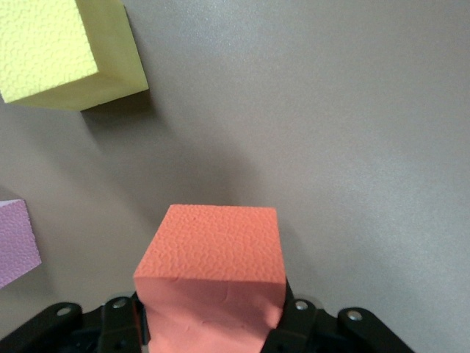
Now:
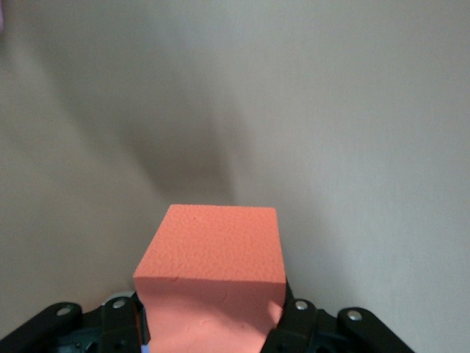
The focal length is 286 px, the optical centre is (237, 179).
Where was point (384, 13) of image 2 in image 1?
[414, 186]
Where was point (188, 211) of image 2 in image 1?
moved
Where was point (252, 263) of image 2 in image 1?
moved
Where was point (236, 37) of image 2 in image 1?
hidden
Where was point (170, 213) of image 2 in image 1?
moved
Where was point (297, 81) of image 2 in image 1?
[338, 266]
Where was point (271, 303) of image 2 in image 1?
moved
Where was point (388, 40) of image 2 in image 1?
[426, 210]
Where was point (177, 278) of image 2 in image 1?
moved
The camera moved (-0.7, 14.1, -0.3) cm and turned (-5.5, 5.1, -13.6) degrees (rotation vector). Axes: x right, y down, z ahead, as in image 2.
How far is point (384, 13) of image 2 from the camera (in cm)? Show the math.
Match in image 1: (414, 186)
Lens distortion: small
Without the rotation = (414, 186) rotated by (5.5, -5.1, 13.6) degrees = (377, 195)
Shift in y = 195 − 13 = 182 px
Pixels from centre = 195 − 179 = 16 px
Depth = (focal length × move down − pixels from centre × move ahead) / shift = (286 × 14.1 − 16 × (-0.3)) / 182 = (4032.6 − (-4.8)) / 182 = 4037.4 / 182 = 22.2 cm
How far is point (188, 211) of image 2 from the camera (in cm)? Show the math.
Match in image 1: it moved, so can't triangulate
Depth ≈ 14.8 cm
